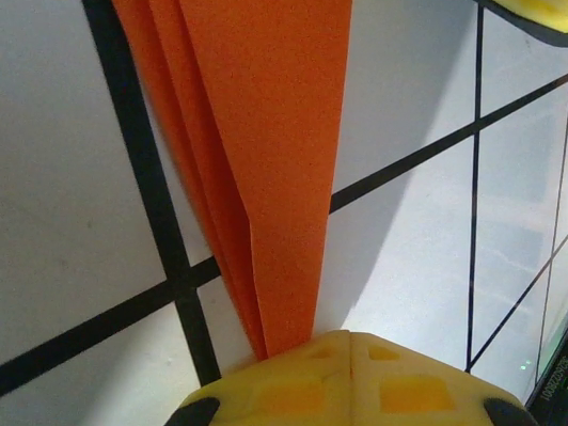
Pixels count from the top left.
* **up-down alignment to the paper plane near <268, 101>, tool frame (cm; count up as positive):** +6
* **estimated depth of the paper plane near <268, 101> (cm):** 7
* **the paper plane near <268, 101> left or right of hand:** left
